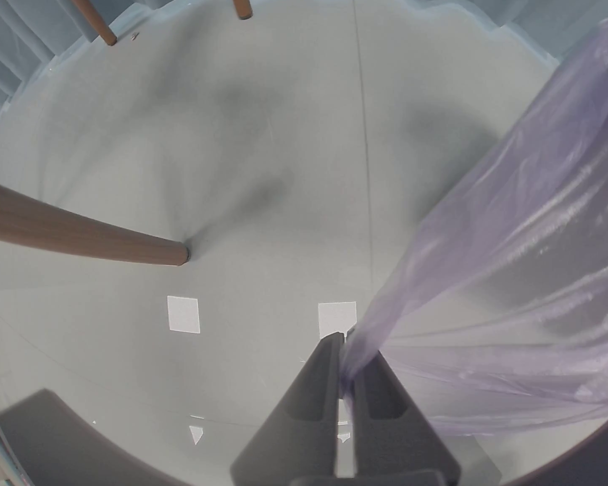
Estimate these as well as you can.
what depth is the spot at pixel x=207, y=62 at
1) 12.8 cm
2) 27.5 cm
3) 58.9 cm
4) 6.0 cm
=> 2
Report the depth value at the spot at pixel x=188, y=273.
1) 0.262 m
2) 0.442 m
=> 1
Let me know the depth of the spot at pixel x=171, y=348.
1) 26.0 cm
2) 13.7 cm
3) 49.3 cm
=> 1
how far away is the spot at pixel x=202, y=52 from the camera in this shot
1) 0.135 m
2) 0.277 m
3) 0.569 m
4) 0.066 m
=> 2
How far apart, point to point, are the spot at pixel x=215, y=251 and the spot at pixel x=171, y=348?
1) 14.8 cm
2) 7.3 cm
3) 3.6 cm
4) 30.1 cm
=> 1
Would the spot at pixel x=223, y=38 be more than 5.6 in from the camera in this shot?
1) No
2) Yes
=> 2
